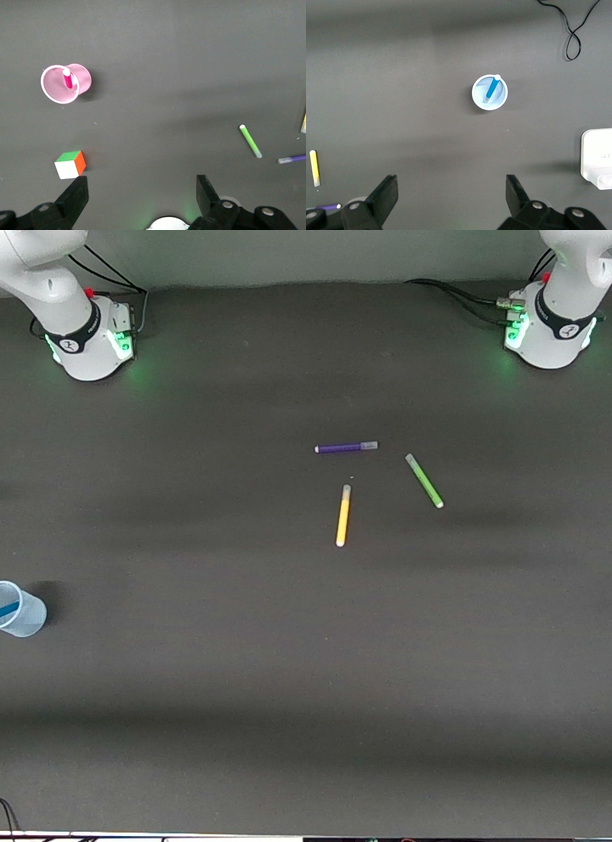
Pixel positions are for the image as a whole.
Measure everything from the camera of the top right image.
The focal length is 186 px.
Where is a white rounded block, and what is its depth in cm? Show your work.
Location: (597, 158)
Endpoints: (596, 129), (596, 186)
Apparent size = 186 - 129 = 57 px
Actual size ≈ 17.0 cm
Depth = focal length * actual size / apparent size = 186 * 17.0 / 57 = 55.5 cm
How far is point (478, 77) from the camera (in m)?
0.563
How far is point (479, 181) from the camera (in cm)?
62.8
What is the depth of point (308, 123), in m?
0.624
